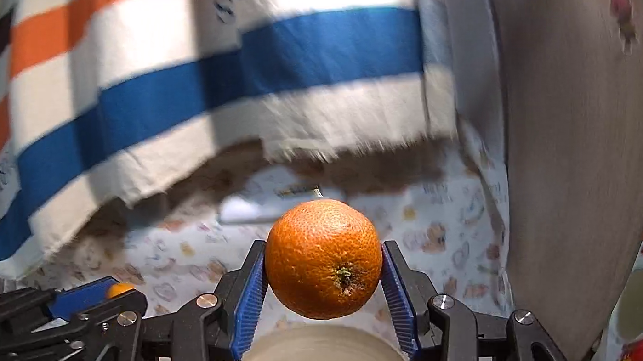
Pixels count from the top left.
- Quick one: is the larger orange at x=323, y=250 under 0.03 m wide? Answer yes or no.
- No
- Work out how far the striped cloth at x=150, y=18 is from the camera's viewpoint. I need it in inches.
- Around 7.7 in
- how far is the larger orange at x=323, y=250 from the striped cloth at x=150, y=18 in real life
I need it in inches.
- Around 10.0 in
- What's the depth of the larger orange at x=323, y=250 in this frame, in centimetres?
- Around 9.6 cm
